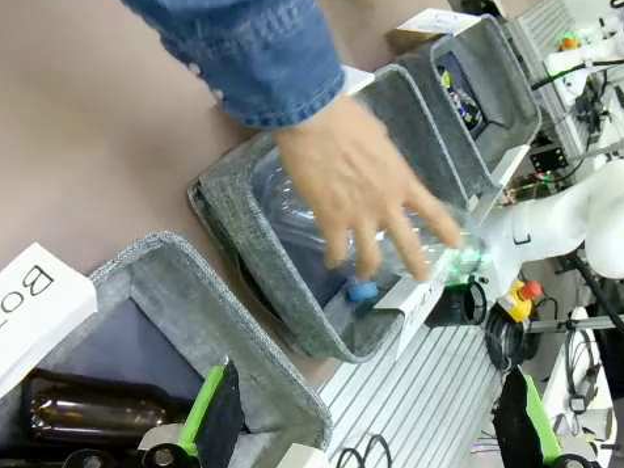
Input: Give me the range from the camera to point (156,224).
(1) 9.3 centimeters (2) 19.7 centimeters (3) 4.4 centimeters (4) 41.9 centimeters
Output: 4
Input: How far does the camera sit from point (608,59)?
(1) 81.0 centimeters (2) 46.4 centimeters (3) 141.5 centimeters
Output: 3
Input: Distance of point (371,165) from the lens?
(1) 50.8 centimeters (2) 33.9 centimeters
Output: 2
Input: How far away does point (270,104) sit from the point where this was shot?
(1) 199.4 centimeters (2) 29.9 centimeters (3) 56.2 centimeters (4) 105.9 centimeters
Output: 2
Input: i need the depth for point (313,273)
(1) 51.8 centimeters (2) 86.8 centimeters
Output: 1
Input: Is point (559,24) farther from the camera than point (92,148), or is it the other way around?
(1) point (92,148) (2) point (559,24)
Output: 2
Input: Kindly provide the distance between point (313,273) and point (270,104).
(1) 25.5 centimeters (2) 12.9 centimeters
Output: 1
